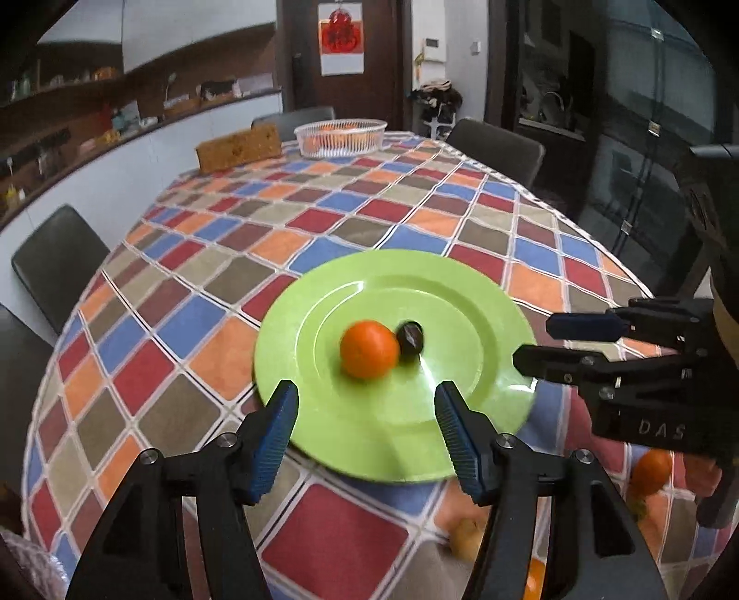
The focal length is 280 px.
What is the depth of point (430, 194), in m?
0.46
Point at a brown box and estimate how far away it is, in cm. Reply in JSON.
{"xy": [245, 147], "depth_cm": 65.8}
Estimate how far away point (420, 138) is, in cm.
84.4
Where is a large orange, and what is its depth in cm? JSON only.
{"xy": [370, 349], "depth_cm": 18.9}
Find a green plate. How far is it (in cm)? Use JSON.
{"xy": [375, 430], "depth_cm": 16.9}
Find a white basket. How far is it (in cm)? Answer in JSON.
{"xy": [337, 138], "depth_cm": 62.4}
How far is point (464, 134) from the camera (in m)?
0.68
